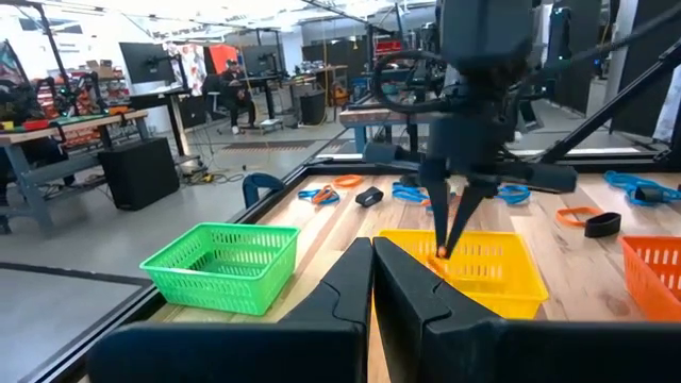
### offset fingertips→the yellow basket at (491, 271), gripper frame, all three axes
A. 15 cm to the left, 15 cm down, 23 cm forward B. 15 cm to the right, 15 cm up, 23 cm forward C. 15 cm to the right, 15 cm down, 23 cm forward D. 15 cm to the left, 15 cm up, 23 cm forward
C. 15 cm to the right, 15 cm down, 23 cm forward

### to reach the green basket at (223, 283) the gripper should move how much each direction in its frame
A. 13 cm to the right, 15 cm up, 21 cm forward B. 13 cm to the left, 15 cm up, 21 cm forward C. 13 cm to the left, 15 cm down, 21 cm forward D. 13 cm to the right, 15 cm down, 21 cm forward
C. 13 cm to the left, 15 cm down, 21 cm forward

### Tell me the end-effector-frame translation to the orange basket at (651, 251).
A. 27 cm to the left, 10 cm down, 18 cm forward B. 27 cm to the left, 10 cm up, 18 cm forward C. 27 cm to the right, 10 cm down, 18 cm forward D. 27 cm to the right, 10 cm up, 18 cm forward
C. 27 cm to the right, 10 cm down, 18 cm forward

